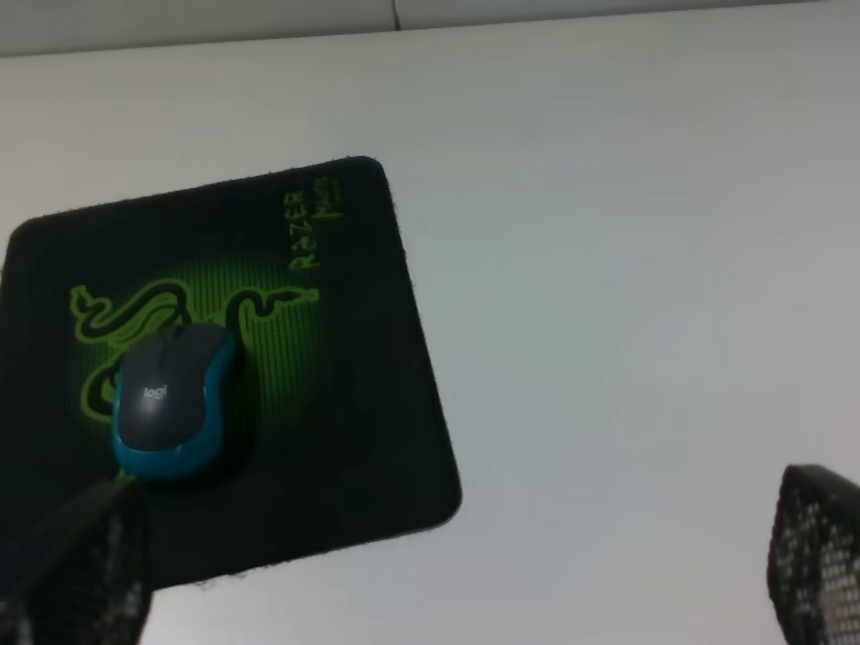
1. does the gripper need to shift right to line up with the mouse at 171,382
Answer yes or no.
No
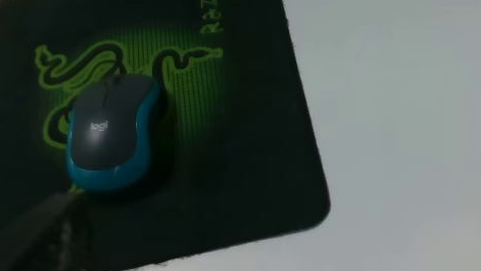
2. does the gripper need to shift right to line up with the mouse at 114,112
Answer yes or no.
No
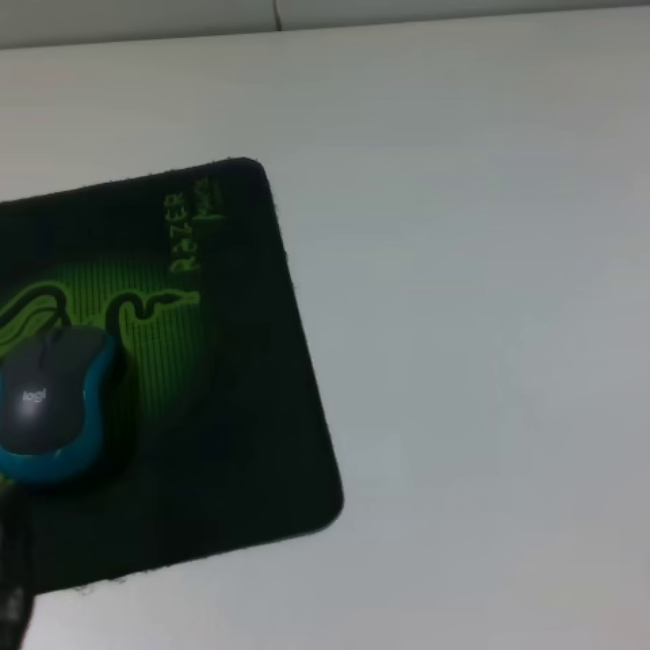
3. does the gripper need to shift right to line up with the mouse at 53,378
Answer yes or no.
No
